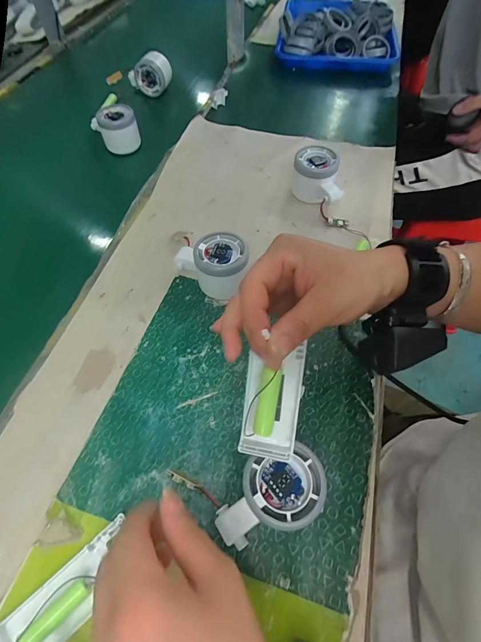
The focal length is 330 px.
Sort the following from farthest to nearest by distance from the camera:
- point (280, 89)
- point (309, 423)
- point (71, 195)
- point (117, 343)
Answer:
point (71, 195), point (280, 89), point (117, 343), point (309, 423)

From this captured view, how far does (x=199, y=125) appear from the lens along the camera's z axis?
566 millimetres

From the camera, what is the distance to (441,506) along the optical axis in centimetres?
20.7

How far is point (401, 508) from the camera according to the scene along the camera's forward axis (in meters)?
0.284

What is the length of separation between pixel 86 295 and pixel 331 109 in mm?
566

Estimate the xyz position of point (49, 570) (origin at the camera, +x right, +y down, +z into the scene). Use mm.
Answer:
(-143, 187, 245)

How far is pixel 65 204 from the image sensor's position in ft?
3.568

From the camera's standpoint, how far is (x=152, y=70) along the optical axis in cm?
63.6

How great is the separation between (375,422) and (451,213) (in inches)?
30.26

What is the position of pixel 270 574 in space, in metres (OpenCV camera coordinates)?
(0.022, 0.189, 0.244)

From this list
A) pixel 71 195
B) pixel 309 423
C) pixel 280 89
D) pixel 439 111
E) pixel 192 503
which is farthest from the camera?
pixel 71 195

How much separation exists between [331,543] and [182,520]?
5.49 inches

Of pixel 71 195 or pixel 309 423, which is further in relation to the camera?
pixel 71 195

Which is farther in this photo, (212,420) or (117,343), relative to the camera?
(117,343)

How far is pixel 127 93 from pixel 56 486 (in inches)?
29.95

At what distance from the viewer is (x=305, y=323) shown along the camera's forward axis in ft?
0.608

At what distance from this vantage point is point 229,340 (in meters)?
0.218

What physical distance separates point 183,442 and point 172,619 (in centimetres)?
16.5

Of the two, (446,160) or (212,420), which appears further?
(446,160)

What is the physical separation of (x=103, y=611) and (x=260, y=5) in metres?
1.342

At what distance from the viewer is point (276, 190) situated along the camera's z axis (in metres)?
0.484

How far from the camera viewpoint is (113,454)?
0.290 meters

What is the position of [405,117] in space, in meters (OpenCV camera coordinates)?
(0.398, -0.489, 0.787)
